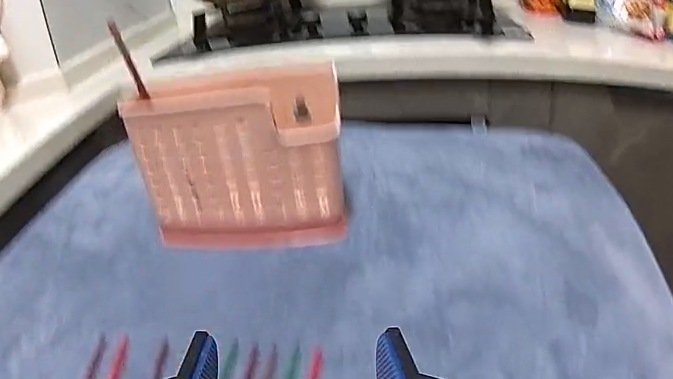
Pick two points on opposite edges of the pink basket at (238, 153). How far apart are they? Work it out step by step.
Actual span: about 16.0 cm
Edges: (227, 73), (237, 245)
Span in pixels = sqrt((237 - 227)^2 + (245 - 73)^2) = 172 px
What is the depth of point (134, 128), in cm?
37.4
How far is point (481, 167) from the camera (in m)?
0.490
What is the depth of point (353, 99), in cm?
76.1
